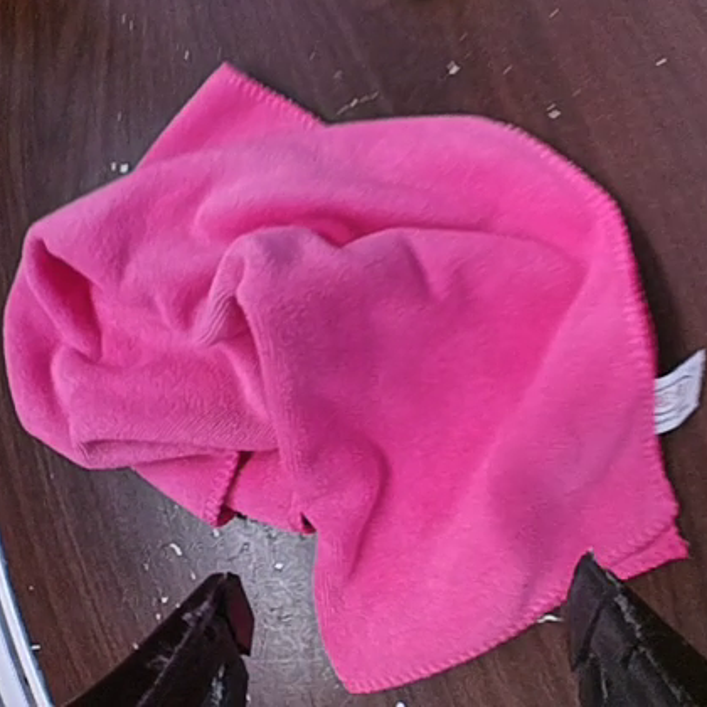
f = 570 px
Question: To bring the pink towel at <367, 335> to the white label, is the motion to the right or to the left in the image?
a: left
b: right
Answer: b

Question: Is 5 inches forward too far, in the sense that the gripper's fingertips would go past the white label?
a: No
b: Yes
Answer: b

